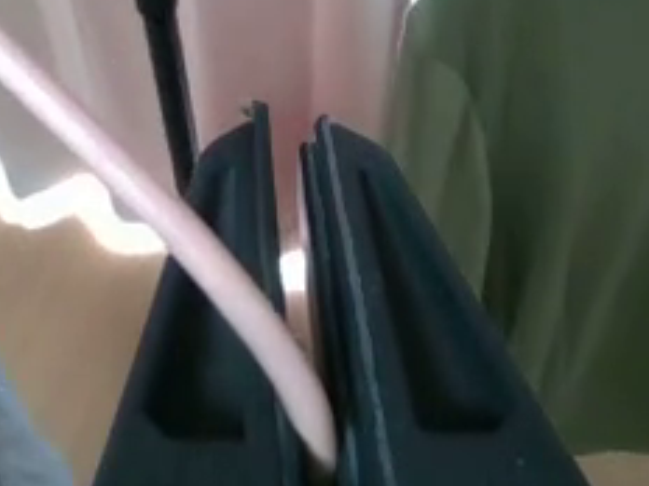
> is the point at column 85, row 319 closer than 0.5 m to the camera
no
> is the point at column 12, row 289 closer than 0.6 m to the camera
no
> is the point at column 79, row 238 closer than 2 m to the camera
yes
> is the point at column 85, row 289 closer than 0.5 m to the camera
no
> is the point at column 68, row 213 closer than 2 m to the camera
yes
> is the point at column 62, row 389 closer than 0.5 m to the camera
no
